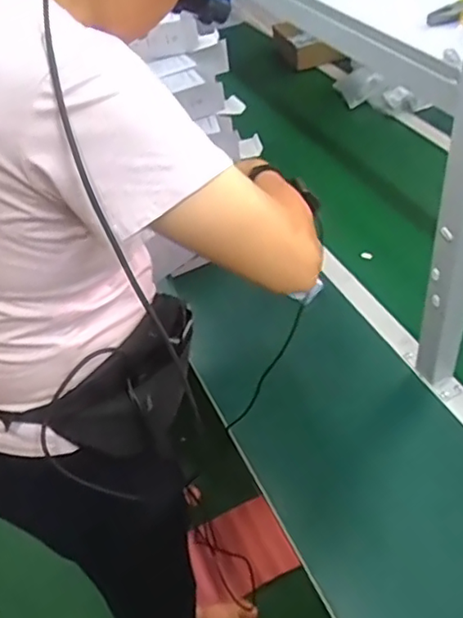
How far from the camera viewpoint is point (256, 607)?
1401 mm

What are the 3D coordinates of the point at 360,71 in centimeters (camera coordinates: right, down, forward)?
(33.1, -60.8, 151.6)

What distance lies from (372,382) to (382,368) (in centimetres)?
3.2

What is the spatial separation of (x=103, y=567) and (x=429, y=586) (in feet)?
1.735

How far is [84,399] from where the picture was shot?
70.9 centimetres

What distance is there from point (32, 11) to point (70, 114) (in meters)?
0.108

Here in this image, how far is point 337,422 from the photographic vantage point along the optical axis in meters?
0.955

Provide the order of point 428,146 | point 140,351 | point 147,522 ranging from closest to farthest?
point 140,351 → point 147,522 → point 428,146

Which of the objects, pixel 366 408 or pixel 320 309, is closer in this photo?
pixel 366 408

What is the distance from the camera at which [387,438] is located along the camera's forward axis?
0.908 metres

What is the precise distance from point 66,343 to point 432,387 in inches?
22.36

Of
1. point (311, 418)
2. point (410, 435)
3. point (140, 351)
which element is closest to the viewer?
point (140, 351)

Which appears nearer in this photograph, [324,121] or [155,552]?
[155,552]

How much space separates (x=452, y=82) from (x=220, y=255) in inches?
13.45

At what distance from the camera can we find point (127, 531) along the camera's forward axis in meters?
1.093

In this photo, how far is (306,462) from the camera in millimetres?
1001

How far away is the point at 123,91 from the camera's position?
0.511m

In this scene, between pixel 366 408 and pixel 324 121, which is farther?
pixel 324 121

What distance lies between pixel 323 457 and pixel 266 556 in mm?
553

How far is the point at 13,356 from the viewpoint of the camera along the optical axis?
25.61 inches

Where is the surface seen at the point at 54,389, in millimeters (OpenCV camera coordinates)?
(-196, 88, 678)

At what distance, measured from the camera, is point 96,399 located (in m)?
0.720

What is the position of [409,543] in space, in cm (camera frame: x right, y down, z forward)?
(25.2, 33.1, 91.9)
